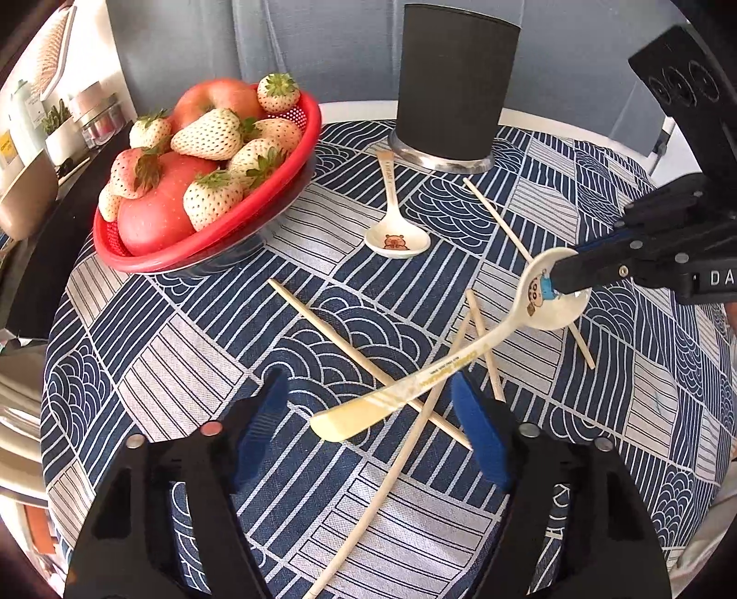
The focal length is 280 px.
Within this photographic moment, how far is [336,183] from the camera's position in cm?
23.0

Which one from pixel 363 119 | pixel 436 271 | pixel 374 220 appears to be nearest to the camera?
pixel 436 271

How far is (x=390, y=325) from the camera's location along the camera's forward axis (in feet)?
0.520

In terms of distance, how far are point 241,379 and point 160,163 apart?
0.431ft

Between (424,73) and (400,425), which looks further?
(424,73)

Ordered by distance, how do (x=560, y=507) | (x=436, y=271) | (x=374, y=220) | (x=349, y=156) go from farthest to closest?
(x=349, y=156)
(x=374, y=220)
(x=436, y=271)
(x=560, y=507)

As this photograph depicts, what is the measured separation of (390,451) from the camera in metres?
0.122

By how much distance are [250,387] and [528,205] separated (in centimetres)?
26.8

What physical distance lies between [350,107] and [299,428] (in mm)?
399

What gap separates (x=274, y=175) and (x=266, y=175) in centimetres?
1.2

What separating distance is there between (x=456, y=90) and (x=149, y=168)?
0.759 ft

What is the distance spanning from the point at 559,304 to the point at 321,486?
0.496 feet

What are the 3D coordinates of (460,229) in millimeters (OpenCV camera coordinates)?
(71, -53, 203)

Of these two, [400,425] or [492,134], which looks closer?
[400,425]

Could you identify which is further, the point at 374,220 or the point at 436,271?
the point at 374,220

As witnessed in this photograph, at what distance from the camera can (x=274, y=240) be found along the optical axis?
7.67 inches

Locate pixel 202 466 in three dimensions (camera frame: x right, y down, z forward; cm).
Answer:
(-4.3, 4.4, 5.5)

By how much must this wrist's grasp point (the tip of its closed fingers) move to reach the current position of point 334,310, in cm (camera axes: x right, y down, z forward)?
(-1.9, -2.8, 3.3)

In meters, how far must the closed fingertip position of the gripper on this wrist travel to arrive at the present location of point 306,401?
0.035

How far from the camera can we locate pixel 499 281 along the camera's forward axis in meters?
0.177

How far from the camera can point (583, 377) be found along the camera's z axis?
13.8 centimetres

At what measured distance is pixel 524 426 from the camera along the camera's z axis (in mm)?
73

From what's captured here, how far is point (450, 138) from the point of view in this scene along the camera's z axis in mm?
223

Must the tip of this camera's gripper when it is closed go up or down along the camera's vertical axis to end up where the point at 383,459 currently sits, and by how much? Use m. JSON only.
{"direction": "down", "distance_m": 0.041}

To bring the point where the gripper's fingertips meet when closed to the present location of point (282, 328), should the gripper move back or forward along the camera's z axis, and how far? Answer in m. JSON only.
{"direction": "forward", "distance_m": 0.026}

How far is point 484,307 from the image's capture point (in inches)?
6.53

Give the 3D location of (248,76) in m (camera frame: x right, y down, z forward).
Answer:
(-0.160, -0.302, 0.270)
